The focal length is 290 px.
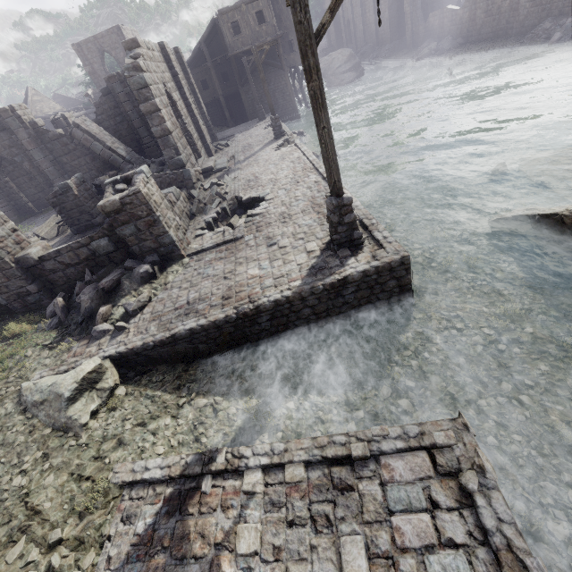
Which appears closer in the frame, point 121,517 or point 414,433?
point 414,433

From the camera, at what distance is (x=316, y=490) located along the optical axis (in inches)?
155

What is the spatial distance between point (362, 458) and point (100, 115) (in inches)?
1139

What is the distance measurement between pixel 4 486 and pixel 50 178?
71.2 feet

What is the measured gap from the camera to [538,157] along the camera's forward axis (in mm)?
10688

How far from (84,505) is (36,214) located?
2450 centimetres

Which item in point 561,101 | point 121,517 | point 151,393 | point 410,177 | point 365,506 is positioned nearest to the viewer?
point 365,506

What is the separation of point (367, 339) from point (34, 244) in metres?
10.6

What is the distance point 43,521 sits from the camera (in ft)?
14.3

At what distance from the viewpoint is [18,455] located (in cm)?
518

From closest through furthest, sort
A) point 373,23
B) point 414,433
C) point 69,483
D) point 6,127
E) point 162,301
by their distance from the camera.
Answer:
point 414,433 → point 69,483 → point 162,301 → point 6,127 → point 373,23

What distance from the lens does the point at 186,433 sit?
5.54m

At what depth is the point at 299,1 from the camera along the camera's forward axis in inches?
176

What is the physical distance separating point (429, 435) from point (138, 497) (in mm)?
4604

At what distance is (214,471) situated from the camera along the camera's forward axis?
446cm

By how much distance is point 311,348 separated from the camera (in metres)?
6.77

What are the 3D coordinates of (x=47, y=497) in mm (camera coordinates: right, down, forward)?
(-3835, 3404, 4605)

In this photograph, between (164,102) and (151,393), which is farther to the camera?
(164,102)

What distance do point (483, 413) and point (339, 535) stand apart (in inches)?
130

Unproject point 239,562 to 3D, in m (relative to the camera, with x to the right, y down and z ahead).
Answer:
(-0.59, 3.49, 3.61)

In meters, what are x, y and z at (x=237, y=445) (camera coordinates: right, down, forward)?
(-0.90, 2.95, 5.29)

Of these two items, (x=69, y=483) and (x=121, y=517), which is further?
(x=69, y=483)

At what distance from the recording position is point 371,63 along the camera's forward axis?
43.8 m
